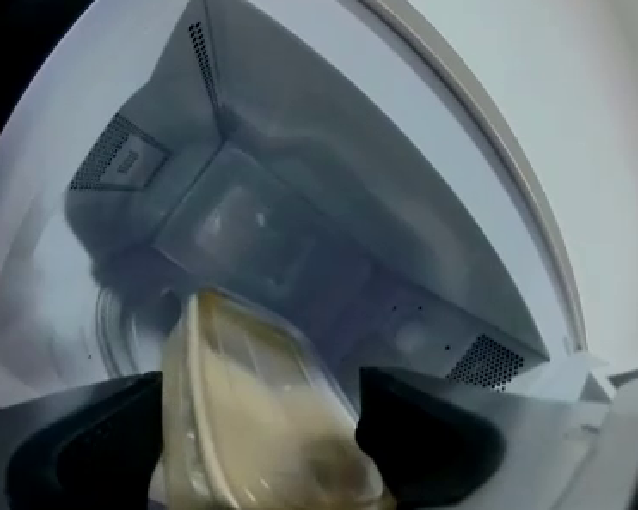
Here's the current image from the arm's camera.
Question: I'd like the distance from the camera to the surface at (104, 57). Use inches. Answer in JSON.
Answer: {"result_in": 1.9}

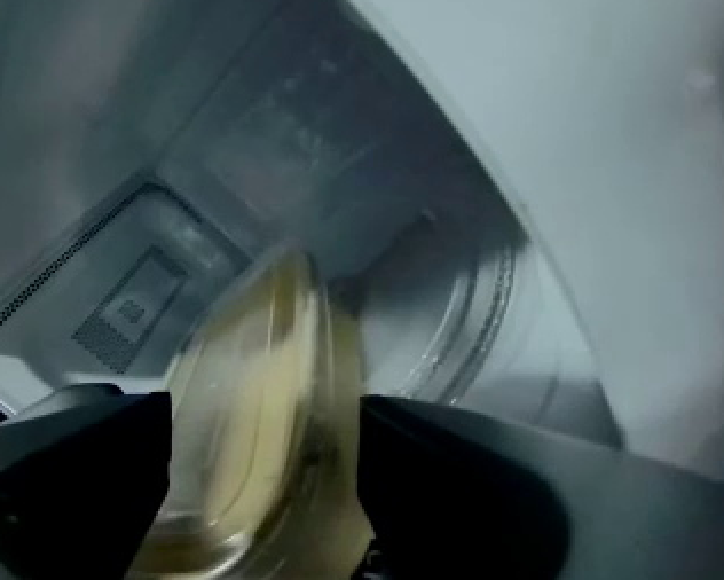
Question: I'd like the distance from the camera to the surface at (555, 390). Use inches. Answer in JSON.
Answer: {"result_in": 4.5}

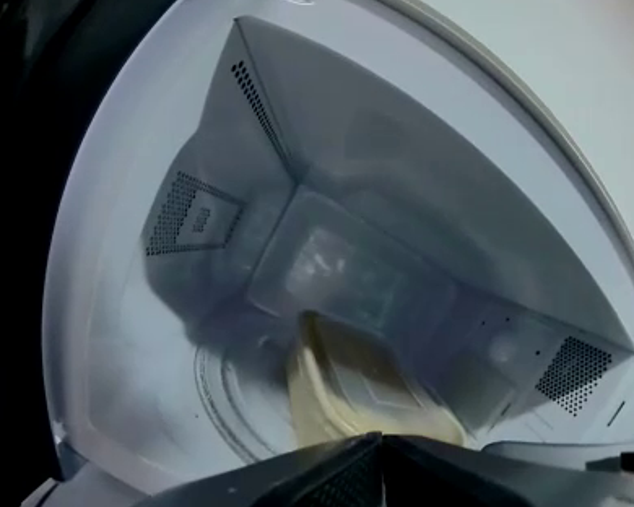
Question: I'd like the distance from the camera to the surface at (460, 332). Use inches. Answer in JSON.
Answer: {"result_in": 10.8}

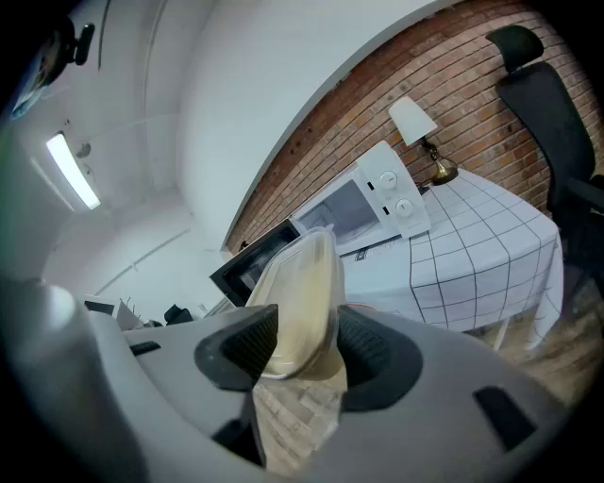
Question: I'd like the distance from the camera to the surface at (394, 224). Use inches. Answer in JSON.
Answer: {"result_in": 14.3}

